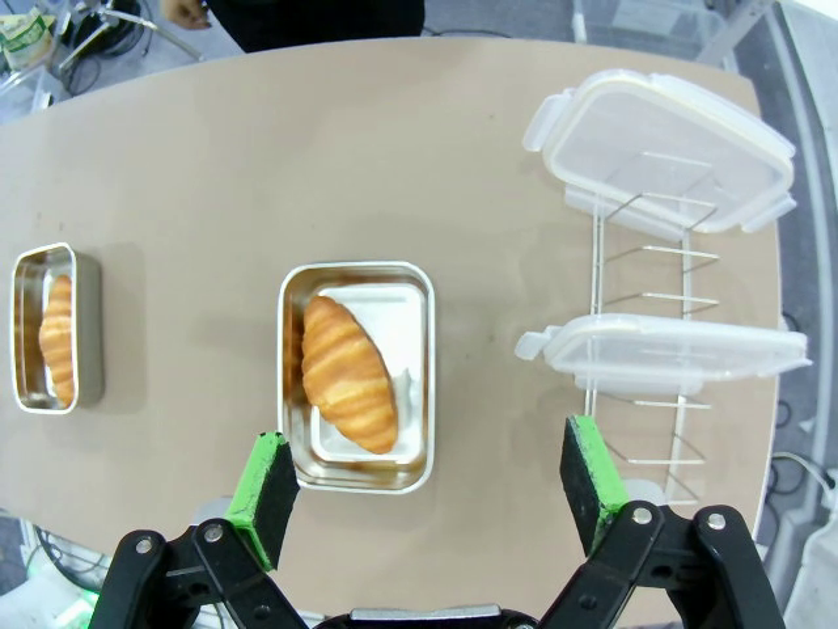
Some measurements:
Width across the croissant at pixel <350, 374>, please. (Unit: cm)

Close to 7 centimetres.

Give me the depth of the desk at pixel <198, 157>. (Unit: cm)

Roughly 45 centimetres.

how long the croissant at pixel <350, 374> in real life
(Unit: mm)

132 millimetres.

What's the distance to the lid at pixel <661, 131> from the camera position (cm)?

28 centimetres from the camera.

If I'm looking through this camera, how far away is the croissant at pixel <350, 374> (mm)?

The camera is 382 millimetres from the croissant at pixel <350, 374>.

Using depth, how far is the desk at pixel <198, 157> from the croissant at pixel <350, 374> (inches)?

Around 11 inches.

